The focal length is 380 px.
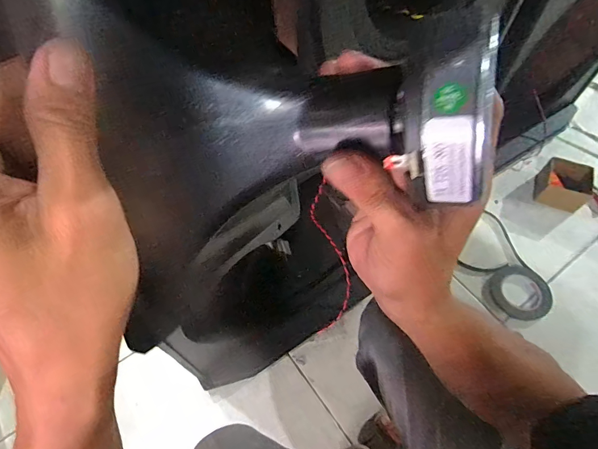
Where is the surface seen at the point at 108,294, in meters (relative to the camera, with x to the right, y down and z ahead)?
(-0.070, 0.026, 0.136)

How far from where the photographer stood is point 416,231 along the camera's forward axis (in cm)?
18.6

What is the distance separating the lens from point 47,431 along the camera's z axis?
15.4cm

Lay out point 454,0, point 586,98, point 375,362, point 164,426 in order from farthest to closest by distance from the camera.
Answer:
1. point 586,98
2. point 164,426
3. point 375,362
4. point 454,0

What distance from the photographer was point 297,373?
762 mm

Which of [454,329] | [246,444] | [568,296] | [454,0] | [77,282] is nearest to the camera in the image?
[77,282]

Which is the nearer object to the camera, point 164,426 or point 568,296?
point 164,426

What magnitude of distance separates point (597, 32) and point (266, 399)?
1.101m

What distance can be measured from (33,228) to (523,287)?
950mm

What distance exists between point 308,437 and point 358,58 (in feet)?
2.314

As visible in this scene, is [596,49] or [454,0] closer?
[454,0]

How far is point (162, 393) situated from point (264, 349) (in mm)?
218

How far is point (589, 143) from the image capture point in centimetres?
111.4

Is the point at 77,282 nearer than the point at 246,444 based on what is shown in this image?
Yes

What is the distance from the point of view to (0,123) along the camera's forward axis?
140 mm

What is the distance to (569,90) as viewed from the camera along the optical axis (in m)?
1.071

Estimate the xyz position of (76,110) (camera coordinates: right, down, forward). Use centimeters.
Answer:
(-7.9, -4.0, 13.2)

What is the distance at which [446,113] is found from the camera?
0.441 feet

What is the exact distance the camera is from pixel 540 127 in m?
1.035

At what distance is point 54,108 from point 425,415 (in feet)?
1.486

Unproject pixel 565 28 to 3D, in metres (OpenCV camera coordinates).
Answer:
(0.637, -0.471, 0.952)

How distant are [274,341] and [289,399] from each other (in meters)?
0.112

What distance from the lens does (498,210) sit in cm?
96.9
